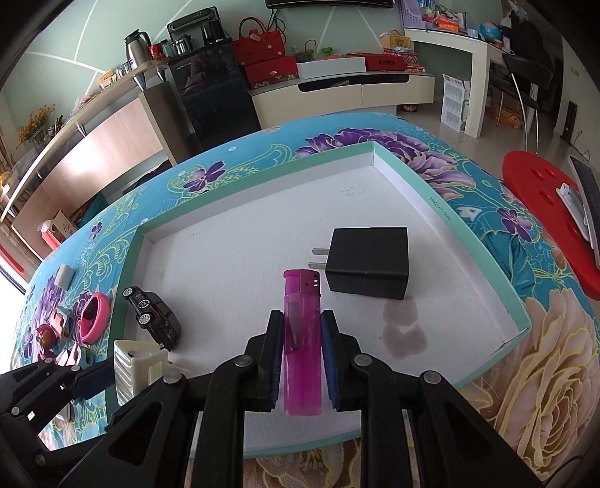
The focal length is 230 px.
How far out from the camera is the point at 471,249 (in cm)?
12.9

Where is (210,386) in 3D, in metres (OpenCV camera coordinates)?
(-0.028, 0.042, 0.062)

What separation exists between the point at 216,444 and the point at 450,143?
1560mm

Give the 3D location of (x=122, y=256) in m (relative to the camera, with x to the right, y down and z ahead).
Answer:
(-0.239, -0.002, 0.244)

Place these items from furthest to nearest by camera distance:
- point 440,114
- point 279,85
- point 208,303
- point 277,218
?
point 440,114 → point 279,85 → point 277,218 → point 208,303

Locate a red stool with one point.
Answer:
(547, 214)

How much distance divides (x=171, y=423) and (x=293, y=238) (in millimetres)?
166

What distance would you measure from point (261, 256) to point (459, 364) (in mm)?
170

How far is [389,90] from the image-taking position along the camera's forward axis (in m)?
1.103

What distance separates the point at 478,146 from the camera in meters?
1.005

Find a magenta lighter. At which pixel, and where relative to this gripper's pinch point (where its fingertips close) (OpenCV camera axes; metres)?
(302, 337), offset (0.001, 0.003, -0.019)

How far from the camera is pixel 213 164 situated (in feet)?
1.016

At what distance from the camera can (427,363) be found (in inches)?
4.44

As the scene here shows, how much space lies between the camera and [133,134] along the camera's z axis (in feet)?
3.137

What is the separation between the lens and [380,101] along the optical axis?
1160 millimetres

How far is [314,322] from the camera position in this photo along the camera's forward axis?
0.114 meters

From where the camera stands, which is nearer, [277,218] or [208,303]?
[208,303]

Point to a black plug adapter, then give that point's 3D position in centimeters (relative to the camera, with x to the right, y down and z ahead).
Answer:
(369, 262), at (4.2, 0.3, 13.3)

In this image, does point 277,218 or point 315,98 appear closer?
point 277,218

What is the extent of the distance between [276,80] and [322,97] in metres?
0.302

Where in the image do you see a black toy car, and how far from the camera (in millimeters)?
(155, 318), 137 millimeters

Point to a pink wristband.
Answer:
(94, 317)
